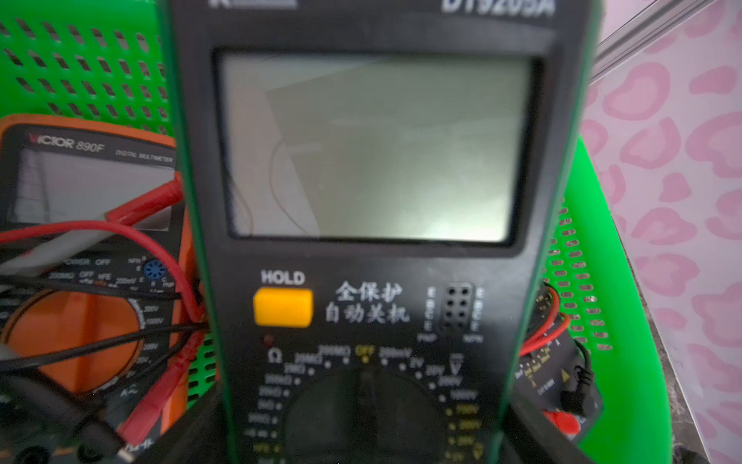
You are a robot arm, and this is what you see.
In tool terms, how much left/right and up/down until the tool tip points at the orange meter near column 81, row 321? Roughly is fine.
11 centimetres to the left, 1 centimetre up

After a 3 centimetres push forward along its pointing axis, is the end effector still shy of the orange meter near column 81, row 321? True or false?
false

